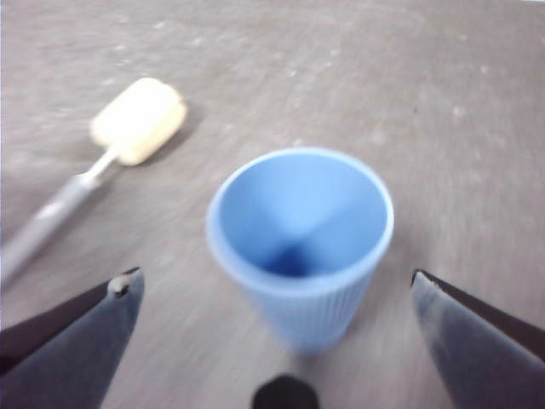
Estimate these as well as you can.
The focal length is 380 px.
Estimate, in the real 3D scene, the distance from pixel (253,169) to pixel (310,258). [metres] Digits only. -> 0.074
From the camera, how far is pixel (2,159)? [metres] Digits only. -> 0.381
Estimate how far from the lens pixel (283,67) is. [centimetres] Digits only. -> 45.0
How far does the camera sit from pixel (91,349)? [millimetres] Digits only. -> 83
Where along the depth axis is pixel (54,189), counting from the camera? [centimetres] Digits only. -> 34.7
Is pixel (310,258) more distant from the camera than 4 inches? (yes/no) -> yes
